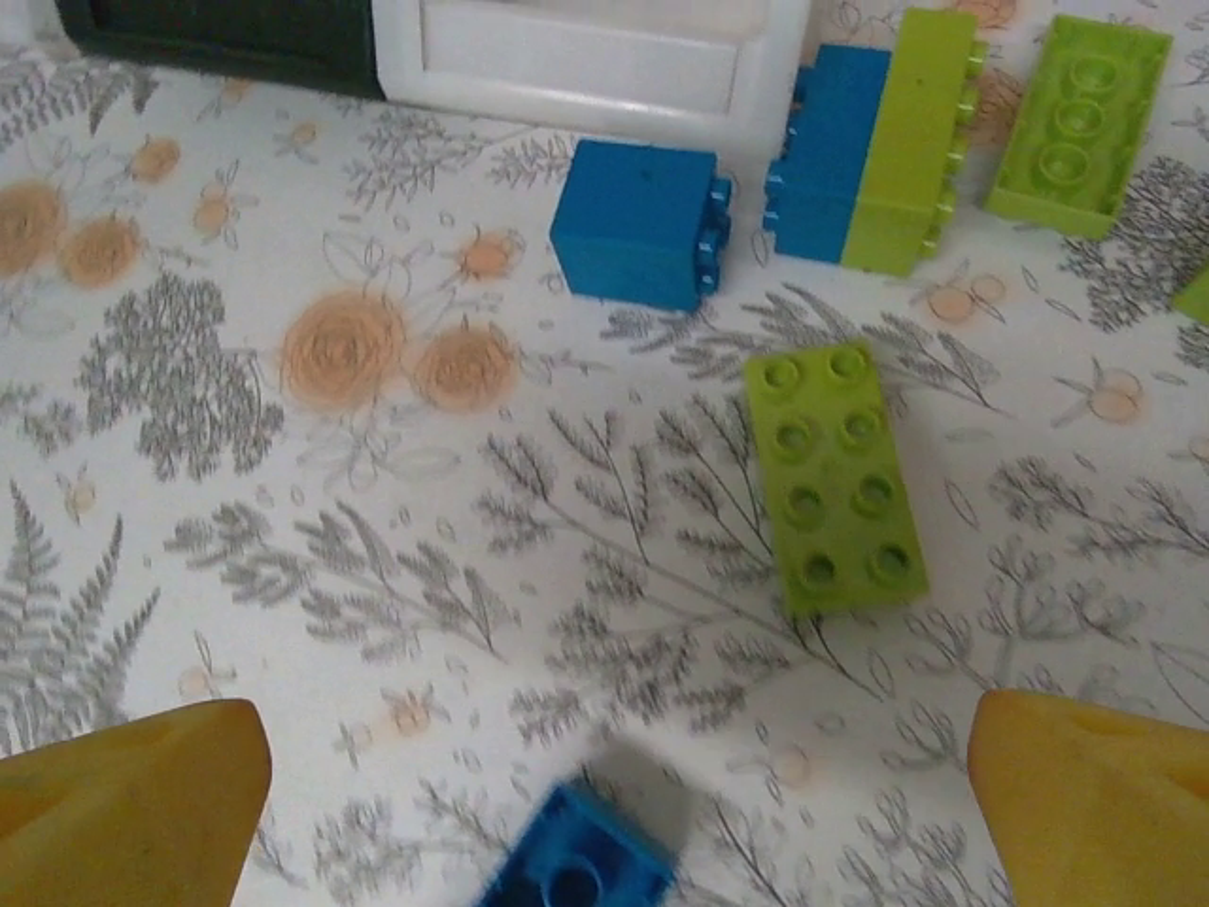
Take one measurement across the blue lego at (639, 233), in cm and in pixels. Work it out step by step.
Actual span ≈ 4.1 cm
Endpoints: (628, 301), (654, 148)
Span in pixels = √((654 − 628)² + (301 − 148)²) = 155 px
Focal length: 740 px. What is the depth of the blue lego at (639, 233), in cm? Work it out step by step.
Distance from the camera = focal length × actual span / span in pixels = 740 × 4.1 / 155 = 19.6 cm
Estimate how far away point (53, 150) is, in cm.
27.5
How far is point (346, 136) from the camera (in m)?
0.255
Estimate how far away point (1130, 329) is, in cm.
19.3
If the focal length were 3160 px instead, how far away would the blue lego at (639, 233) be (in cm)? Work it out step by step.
Distance from the camera = focal length × actual span / span in pixels = 3160 × 4.1 / 155 = 83.6 cm
